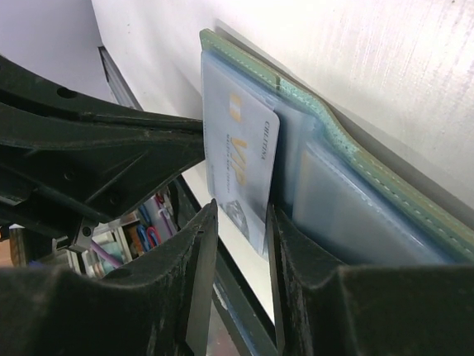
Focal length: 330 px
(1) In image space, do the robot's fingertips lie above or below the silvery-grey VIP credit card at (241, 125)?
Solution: Below.
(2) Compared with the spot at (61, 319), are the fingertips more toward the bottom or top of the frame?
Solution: Top.
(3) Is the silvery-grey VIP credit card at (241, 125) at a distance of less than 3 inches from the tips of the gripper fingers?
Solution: Yep.
